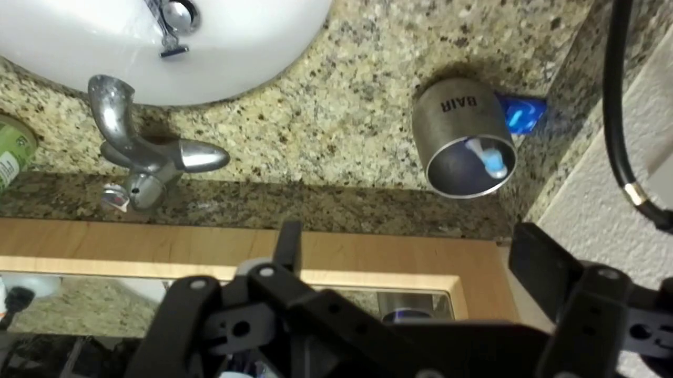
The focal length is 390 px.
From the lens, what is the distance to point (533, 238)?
14.3 cm

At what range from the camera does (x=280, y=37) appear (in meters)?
0.38

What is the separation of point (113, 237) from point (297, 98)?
268mm

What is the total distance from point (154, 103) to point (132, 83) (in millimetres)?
29

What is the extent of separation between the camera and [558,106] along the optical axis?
0.38 meters

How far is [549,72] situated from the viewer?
1.262 ft

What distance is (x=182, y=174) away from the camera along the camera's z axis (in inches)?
18.88

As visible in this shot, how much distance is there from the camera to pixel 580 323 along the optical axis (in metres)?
0.09

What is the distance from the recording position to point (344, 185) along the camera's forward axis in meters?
0.52

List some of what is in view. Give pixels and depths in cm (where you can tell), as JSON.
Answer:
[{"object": "toothbrush holder", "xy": [455, 125], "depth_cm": 33.0}, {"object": "green bottle", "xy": [15, 149]}]

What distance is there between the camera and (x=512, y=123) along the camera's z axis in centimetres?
41.3

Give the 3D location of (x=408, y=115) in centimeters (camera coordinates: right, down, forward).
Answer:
(8.1, -8.5, 43.4)

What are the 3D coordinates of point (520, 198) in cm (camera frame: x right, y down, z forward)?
(21.5, 0.9, 45.1)

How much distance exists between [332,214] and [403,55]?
208mm

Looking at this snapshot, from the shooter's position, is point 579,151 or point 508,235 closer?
point 579,151

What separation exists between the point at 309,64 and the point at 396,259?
23.4cm

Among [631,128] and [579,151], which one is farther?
[579,151]

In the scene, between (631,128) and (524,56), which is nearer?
(631,128)
